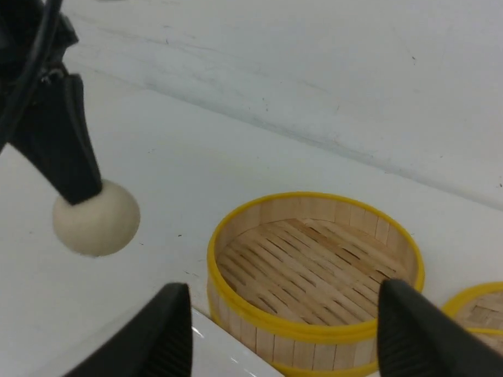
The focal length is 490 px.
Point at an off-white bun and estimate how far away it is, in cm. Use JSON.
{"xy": [96, 225], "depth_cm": 32.6}
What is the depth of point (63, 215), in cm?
32.9
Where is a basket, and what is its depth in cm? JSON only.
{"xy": [307, 247], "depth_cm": 59.8}
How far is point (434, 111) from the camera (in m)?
0.740
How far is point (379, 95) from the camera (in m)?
0.786
